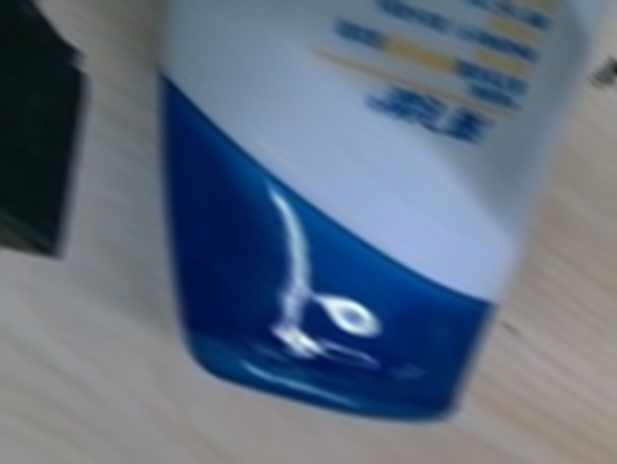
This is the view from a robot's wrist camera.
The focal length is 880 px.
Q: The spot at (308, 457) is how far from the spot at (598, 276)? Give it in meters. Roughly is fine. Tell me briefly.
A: Around 0.06 m, point to point.
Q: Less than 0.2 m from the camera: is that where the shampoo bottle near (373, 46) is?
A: Yep
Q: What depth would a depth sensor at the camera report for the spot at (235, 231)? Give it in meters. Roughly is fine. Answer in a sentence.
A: Its depth is about 0.11 m.
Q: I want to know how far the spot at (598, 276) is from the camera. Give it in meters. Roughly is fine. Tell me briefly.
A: Roughly 0.15 m.
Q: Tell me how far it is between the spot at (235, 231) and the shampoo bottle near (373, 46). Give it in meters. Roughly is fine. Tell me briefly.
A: Around 0.03 m.
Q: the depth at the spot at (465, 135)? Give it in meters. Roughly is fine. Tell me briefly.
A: 0.11 m, roughly.
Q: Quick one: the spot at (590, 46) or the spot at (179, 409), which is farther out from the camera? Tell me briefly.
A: The spot at (179, 409), by depth.
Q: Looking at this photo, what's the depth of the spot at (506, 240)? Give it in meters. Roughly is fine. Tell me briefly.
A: Approximately 0.11 m.
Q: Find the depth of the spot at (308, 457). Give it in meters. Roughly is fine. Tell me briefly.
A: 0.16 m from the camera.
